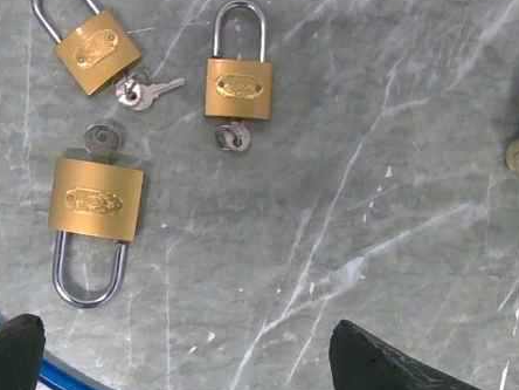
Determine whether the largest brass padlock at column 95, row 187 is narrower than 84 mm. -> yes
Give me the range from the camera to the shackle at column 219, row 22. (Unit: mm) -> The estimated depth of the shackle at column 219, row 22 from the camera is 280 mm.
